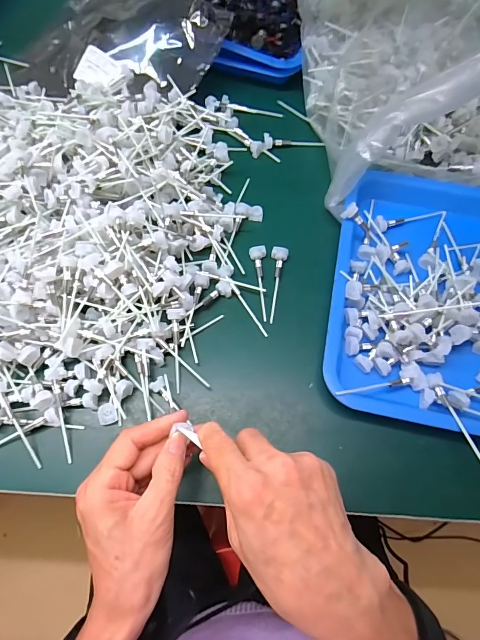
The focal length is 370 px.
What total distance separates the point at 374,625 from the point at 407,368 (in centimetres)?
21.7

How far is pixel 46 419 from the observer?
0.342 metres

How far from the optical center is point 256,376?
0.375m

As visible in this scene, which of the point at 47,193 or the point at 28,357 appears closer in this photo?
the point at 28,357

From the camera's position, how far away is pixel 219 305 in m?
0.406

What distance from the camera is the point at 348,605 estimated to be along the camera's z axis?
19.9cm

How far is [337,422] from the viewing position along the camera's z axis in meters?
0.357

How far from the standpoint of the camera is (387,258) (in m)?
0.419

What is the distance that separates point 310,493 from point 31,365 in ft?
0.955

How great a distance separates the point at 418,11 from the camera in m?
0.482

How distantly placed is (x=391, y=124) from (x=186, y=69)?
1.024ft

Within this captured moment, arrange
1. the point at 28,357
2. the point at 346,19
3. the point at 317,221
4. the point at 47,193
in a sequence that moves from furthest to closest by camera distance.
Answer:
the point at 346,19 > the point at 317,221 > the point at 47,193 > the point at 28,357

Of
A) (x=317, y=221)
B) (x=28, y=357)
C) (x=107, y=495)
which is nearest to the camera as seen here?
(x=107, y=495)

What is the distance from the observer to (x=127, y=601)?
0.724ft

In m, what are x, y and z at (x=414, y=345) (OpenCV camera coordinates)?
(0.171, 0.025, 0.369)

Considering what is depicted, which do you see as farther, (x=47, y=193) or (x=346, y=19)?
(x=346, y=19)

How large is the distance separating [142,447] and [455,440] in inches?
10.84

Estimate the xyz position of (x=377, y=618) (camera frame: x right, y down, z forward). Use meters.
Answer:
(0.074, 0.161, 0.202)

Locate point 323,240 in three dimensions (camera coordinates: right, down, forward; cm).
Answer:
(9.8, -9.4, 44.2)

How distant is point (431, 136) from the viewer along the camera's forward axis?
18.30 inches

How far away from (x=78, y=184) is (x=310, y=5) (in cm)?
42.4

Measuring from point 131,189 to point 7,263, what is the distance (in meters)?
0.152
